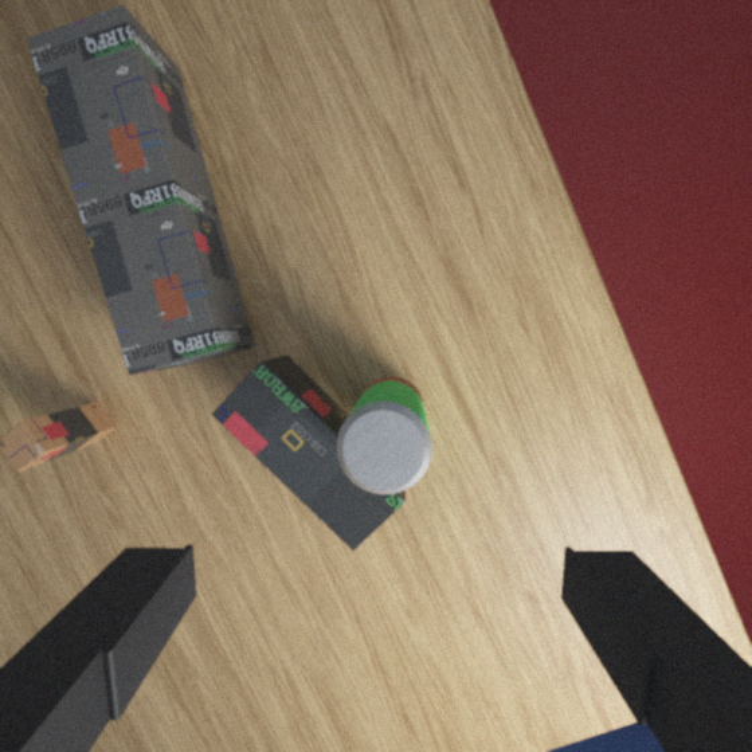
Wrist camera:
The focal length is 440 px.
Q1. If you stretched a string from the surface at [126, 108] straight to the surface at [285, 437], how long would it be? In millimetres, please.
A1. 244

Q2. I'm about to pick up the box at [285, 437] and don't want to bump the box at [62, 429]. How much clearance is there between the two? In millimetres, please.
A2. 122

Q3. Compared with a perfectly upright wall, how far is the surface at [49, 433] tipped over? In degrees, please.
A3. 0

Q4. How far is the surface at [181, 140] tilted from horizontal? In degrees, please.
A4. 90

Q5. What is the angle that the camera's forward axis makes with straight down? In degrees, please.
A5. 8

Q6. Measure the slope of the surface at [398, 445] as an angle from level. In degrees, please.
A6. 0

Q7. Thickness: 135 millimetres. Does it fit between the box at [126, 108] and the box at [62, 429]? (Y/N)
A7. N.

